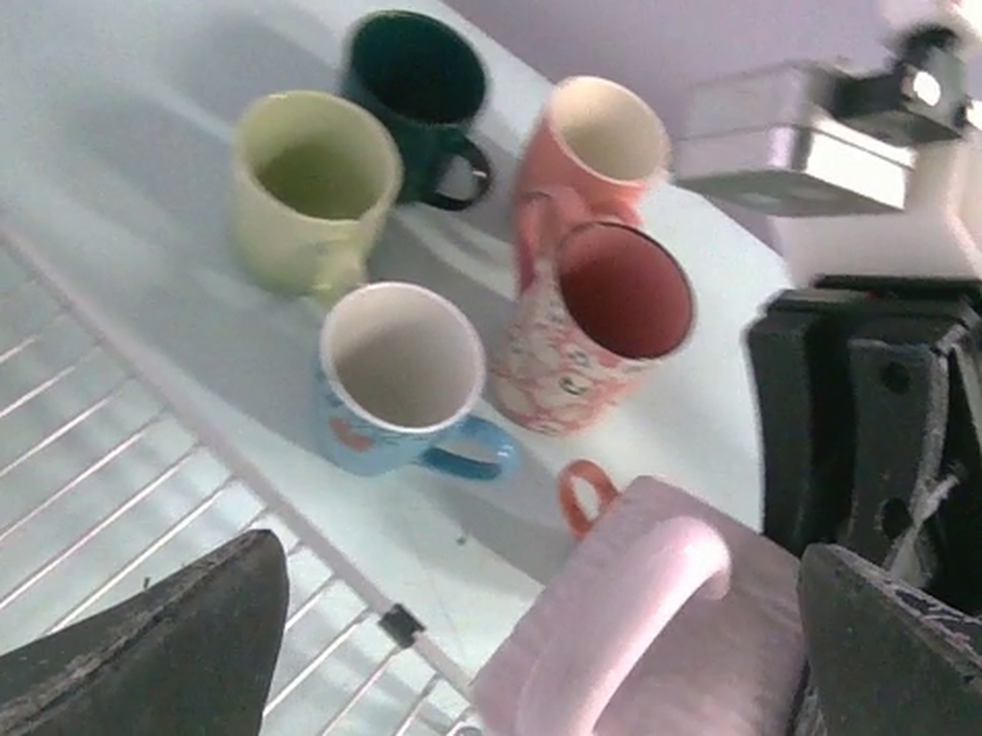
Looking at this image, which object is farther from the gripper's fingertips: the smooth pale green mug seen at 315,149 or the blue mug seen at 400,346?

the smooth pale green mug

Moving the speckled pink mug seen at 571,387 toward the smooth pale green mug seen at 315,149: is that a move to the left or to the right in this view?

left

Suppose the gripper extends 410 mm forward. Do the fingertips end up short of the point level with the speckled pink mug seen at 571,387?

no

